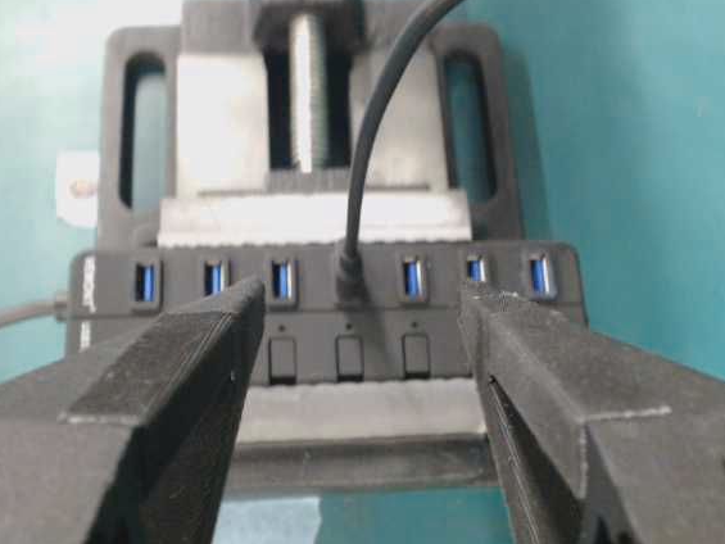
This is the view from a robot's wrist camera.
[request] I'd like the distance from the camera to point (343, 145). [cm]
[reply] 33.4 centimetres
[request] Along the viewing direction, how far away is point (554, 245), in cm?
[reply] 27.8 centimetres
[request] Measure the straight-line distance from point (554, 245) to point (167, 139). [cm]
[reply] 15.3 centimetres
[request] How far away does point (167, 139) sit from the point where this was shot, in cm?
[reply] 32.4 centimetres
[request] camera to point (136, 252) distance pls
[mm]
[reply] 264 millimetres
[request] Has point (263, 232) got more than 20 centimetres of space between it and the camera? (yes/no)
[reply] yes
